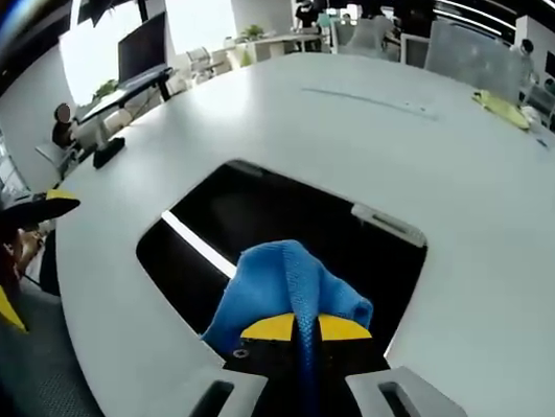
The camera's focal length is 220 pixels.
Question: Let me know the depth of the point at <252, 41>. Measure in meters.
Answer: Roughly 3.266 meters.

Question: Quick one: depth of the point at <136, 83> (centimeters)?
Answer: I'd estimate 60.5 centimeters.

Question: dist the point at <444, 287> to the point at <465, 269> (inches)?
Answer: About 1.2 inches apart.

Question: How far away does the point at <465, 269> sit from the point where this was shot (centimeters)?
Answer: The depth is 12.4 centimeters.

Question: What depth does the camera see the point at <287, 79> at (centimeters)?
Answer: Looks like 51.7 centimeters.

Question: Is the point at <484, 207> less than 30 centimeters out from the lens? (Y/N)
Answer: Y

